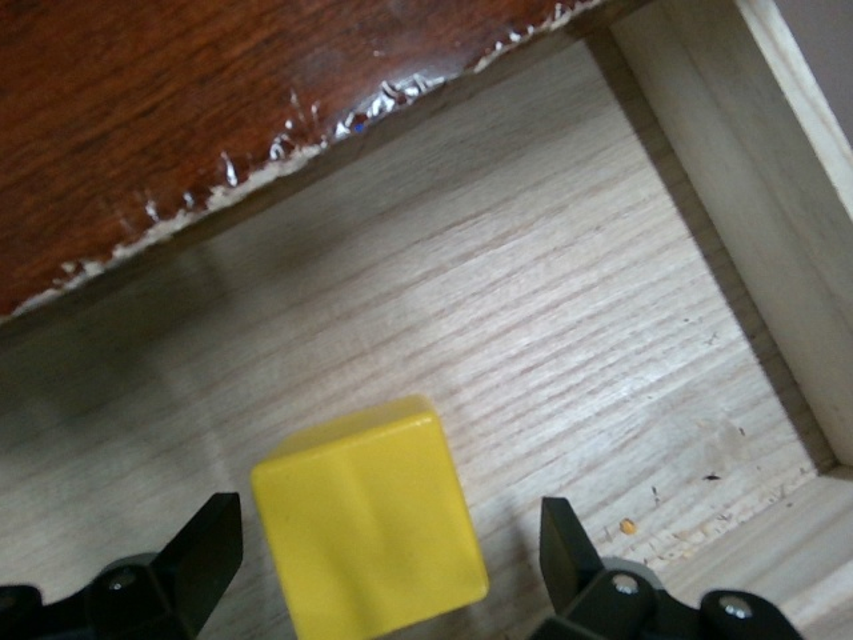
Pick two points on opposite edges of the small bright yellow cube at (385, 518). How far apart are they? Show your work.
True size: about 4.9 cm
Endpoints: (272, 553), (461, 495)
Size in the image = sqrt((461 - 272)^2 + (553 - 495)^2) = 198 px
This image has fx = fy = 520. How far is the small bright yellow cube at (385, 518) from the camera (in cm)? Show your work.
Depth = focal length * true size / size in the image = 520 * 4.9 / 198 = 12.9 cm
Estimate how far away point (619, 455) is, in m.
0.18
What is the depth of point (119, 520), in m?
0.17
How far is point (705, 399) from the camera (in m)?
0.18
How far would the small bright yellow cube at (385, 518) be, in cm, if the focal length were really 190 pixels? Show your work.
Depth = focal length * true size / size in the image = 190 * 4.9 / 198 = 4.7 cm
